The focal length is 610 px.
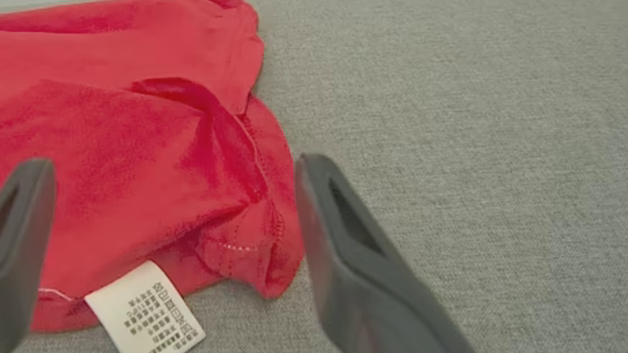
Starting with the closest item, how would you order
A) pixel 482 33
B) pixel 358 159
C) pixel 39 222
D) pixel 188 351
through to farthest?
pixel 39 222 → pixel 188 351 → pixel 358 159 → pixel 482 33

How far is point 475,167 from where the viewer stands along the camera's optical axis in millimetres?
260

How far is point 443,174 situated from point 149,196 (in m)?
0.120

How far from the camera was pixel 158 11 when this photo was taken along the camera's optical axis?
0.337 metres

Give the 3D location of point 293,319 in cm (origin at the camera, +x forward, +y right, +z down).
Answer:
(20.2, -0.7, 4.7)

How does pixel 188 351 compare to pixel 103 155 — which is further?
pixel 103 155

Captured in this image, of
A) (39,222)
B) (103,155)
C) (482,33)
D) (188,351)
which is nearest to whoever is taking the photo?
(39,222)

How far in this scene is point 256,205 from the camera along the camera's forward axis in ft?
0.679

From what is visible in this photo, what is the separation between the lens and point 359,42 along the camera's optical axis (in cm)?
34.9

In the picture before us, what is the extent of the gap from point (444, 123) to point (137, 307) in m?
0.163

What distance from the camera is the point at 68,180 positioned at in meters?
0.216

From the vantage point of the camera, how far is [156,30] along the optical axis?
1.084 feet

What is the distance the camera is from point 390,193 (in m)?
0.246

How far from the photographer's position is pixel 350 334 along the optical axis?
88 millimetres

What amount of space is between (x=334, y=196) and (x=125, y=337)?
0.366 ft

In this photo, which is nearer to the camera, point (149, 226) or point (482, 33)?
point (149, 226)

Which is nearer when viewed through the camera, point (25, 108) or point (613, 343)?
point (613, 343)

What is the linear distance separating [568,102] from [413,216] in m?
0.114

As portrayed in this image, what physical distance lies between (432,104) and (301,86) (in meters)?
0.063

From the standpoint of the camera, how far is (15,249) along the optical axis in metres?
0.083

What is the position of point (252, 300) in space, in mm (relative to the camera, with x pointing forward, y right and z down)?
(205, -21, 42)

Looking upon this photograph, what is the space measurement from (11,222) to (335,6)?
33.7cm

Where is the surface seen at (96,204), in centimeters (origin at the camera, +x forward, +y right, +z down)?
(21.2, -8.0, 1.0)
